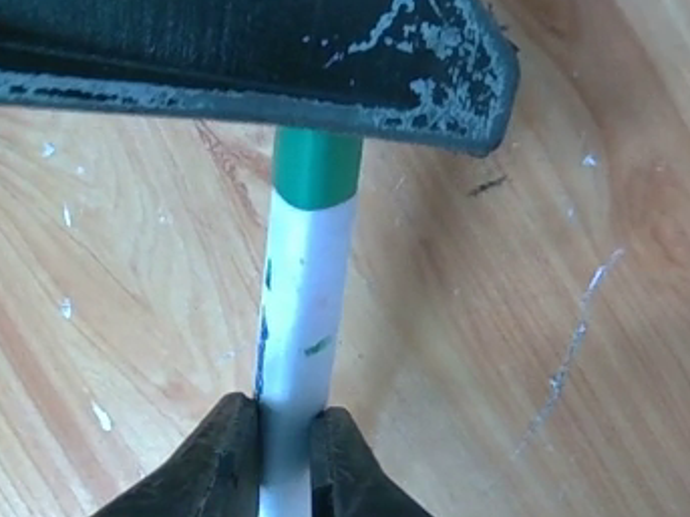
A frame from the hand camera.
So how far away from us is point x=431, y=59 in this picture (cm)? Around 11 centimetres.
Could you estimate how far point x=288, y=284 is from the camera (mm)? Around 129 millimetres.
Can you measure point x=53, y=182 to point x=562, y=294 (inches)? Around 4 inches.
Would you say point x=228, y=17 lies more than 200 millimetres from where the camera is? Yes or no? No.
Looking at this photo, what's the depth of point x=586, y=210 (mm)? Around 145 millimetres.
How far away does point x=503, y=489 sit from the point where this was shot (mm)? Around 164 millimetres.
